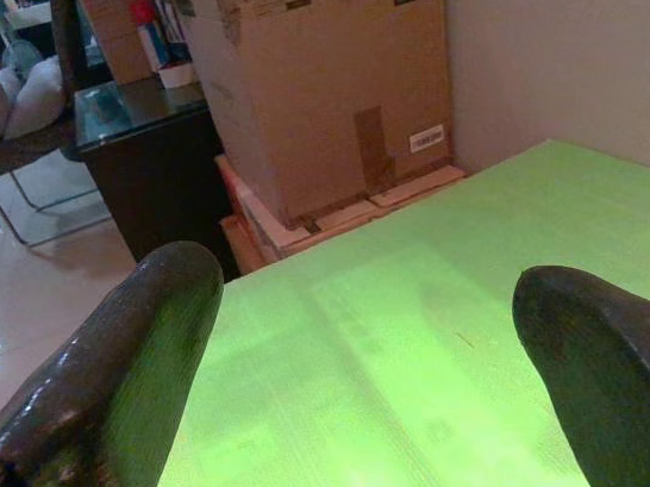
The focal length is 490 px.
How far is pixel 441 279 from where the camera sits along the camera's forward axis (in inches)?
17.26

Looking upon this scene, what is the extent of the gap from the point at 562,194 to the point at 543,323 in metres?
0.48

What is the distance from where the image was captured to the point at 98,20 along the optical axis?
1.11 metres

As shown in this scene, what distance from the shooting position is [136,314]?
72 millimetres

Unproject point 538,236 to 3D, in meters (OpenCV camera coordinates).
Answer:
(0.205, -0.007, 0.463)

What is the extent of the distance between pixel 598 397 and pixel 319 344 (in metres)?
0.33

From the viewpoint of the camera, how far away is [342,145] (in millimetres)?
699

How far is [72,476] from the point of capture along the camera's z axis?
5.8cm

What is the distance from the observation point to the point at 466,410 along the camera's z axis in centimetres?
32.2

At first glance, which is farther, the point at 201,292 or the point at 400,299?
the point at 400,299

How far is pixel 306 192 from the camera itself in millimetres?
710

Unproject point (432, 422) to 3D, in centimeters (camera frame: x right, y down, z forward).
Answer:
(7.1, 11.7, 32.0)

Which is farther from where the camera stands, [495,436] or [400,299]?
[400,299]

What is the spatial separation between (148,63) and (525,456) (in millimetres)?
1197

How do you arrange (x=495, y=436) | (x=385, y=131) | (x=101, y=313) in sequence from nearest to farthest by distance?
(x=101, y=313) < (x=495, y=436) < (x=385, y=131)

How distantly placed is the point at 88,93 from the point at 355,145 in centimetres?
80.9

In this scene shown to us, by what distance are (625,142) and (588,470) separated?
560mm

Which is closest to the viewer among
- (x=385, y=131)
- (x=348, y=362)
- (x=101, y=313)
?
(x=101, y=313)

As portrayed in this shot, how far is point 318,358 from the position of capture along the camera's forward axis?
1.269 ft

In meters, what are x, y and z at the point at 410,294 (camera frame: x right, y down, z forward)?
(0.075, 0.045, 0.429)

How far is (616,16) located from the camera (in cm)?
48.5

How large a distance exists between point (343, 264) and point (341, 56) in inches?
12.05
